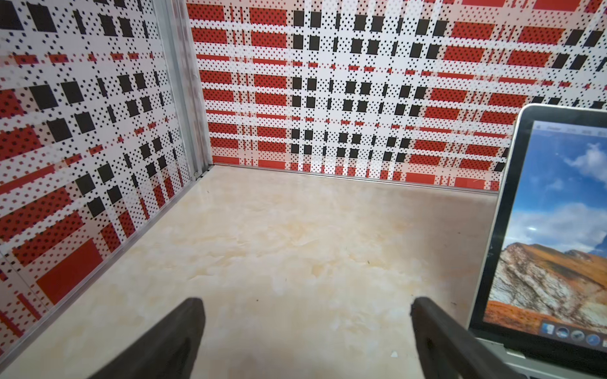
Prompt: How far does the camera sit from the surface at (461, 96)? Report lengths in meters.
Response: 0.427 m

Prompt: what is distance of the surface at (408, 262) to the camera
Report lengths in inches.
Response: 11.6 in

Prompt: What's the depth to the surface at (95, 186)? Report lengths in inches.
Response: 11.8 in

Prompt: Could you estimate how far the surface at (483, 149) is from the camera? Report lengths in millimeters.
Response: 479 mm

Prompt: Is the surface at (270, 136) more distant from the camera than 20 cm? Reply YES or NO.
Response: YES

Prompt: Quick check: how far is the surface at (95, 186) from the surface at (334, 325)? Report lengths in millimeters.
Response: 348 mm

